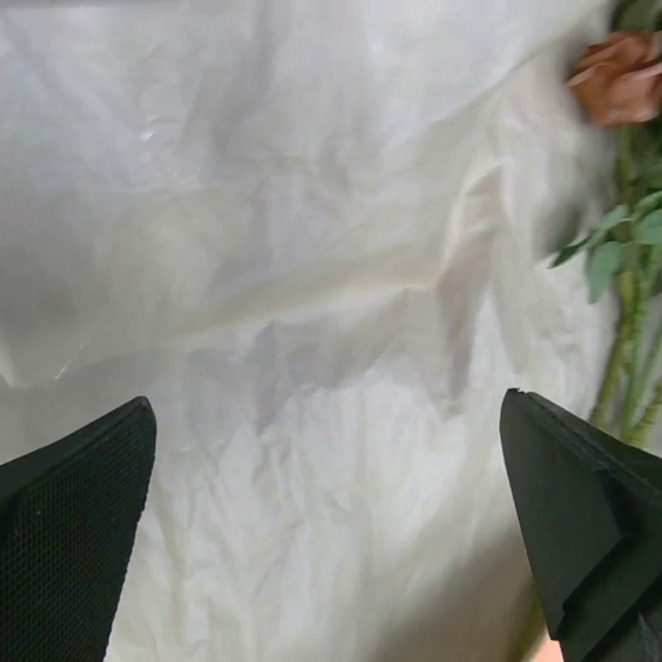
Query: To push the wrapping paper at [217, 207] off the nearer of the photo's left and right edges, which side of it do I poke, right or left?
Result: Right.
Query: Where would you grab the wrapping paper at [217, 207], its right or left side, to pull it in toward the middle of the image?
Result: Right.
